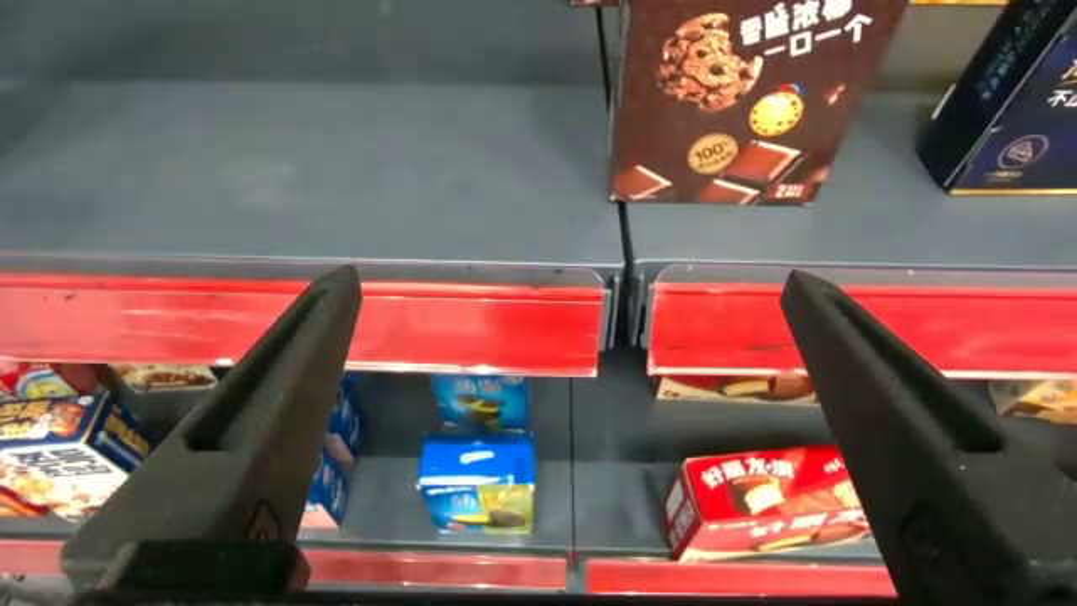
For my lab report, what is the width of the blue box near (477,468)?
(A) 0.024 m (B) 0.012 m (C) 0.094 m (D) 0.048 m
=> C
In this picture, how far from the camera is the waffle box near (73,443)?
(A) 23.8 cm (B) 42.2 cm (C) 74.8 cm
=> B
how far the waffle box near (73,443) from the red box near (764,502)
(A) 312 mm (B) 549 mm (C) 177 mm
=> B
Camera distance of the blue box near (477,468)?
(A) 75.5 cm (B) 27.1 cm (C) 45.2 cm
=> C
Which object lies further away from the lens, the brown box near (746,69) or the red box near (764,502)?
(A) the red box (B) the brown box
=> A
